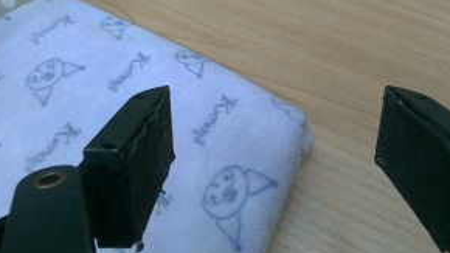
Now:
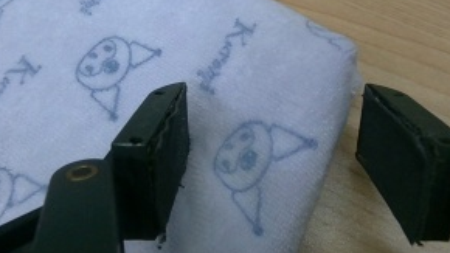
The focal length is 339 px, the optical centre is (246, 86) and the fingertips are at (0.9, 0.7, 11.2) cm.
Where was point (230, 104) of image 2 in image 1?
[217, 153]
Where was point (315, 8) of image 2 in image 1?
[283, 83]
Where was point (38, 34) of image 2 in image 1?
[78, 106]
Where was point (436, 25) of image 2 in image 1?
[372, 96]
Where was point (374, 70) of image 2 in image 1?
[325, 131]
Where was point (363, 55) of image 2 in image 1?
[318, 120]
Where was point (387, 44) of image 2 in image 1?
[335, 111]
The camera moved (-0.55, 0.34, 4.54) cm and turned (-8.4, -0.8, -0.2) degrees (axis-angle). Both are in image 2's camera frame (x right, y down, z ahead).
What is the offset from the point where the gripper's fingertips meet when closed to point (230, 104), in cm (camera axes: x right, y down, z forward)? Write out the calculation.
In image 1: (217, 153)
Lens distortion: small
Without the rotation = (217, 153) rotated by (8.4, 0.8, 0.2) degrees = (222, 102)
Parallax in x = 222 - 230 = -8 px, too small to triangulate
Depth by eye ≈ 9.6 cm
Right of the camera = (x - centre x) * depth / focal length = (230 - 246) * 9.6 / 339 = -0.5 cm
Down from the camera = (y - centre y) * depth / focal length = (104 - 86) * 9.6 / 339 = 0.5 cm
Offset = (right, down, depth) - fingertips = (-0.5, 0.5, 9.6) - (0.9, 0.7, 11.2) = (-1.4, -0.2, -1.6) cm
Would closing now pinch that exact spot? yes
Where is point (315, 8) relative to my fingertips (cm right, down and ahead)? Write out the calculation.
In image 1: (283, 83)
Lens distortion: small
Without the rotation = (283, 83) rotated by (8.4, 0.8, 0.2) degrees = (288, 33)
Parallax in x = 288 - 315 = -27 px
Pixels from centre = 288 - 246 = 42 px
Depth = (focal length * move right - pixels from centre * move ahead) / parallax = (339 * (-0.55) - 42 * 4.54) / (-27) = (-186.45 - 190.68) / (-27) = -377.13 / (-27) = 14.0 cm
Right of the camera = (x - centre x) * depth / focal length = (315 - 246) * 14.0 / 339 = 2.8 cm
Down from the camera = (y - centre y) * depth / focal length = (8 - 86) * 14.0 / 339 = -3.2 cm
Offset = (right, down, depth) - fingertips = (2.8, -3.2, 14.0) - (0.9, 0.7, 11.2) = (1.9, -3.9, 2.8) cm
Would closing now pinch that exact spot? no
